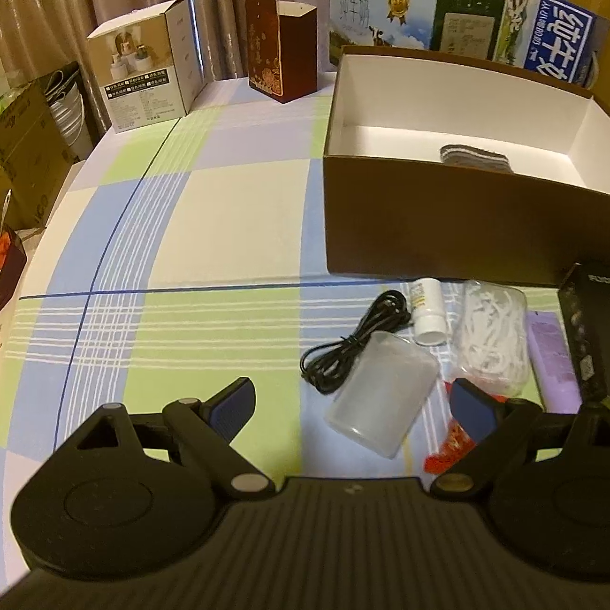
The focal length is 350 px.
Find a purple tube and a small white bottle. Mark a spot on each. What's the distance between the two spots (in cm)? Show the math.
Purple tube: pixel (552, 357), depth ~ 24.0 cm
Small white bottle: pixel (428, 310), depth ~ 25.8 cm
Gap in the image plane ~ 10.7 cm
Depth gap = 25.8 - 24.0 = 1.8 cm
Distance = sqrt(gap in the image plane**2 + depth gap**2) = sqrt(10.7**2 + 1.8**2) = 10.9 cm
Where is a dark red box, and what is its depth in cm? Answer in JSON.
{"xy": [283, 47], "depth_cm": 38.2}
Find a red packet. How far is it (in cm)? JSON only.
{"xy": [452, 446], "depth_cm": 20.3}
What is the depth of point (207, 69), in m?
1.08
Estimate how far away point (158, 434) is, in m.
0.08
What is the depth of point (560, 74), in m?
0.39
